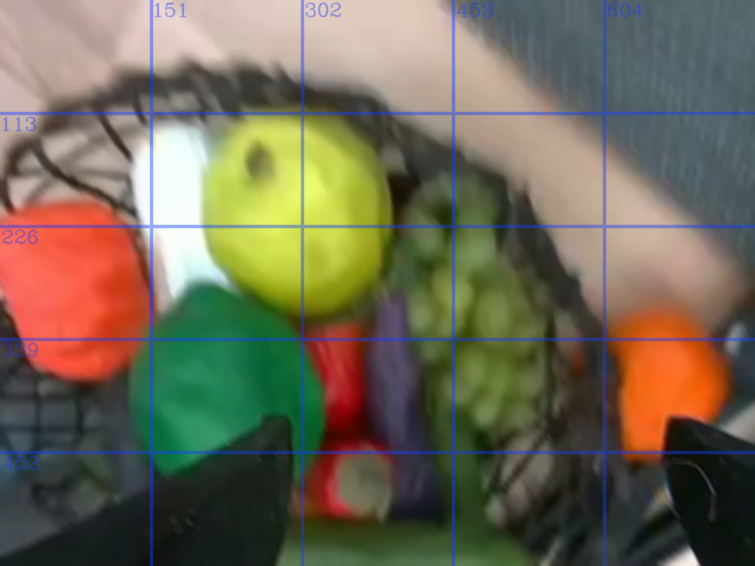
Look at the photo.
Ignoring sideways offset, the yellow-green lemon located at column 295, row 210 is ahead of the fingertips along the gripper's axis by 0.11 meters.
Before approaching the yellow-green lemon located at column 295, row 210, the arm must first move 0.06 meters to the left and 0.03 meters up.
